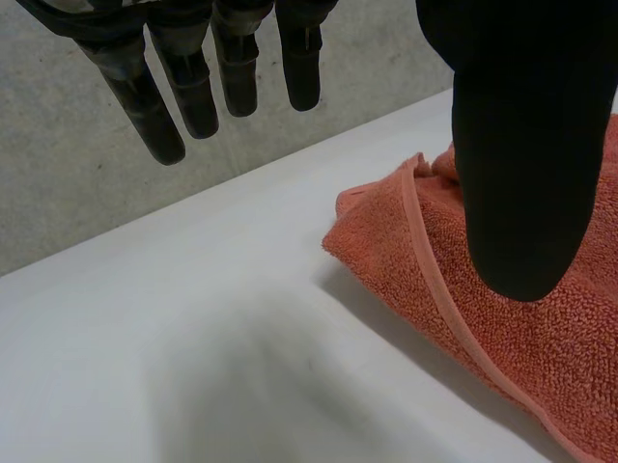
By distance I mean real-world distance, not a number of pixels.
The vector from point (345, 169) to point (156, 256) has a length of 284 mm.
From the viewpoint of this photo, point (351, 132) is 772 mm away.
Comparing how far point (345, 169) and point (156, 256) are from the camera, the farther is point (345, 169).
